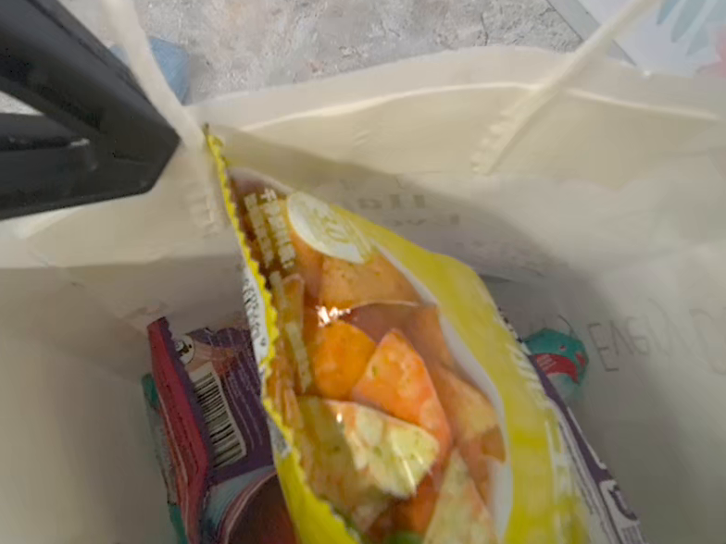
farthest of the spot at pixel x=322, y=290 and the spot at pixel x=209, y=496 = The spot at pixel x=209, y=496.
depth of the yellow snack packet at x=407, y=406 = 0.122 metres.
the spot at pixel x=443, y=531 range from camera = 0.120 metres.
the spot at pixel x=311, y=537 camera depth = 0.113 metres.
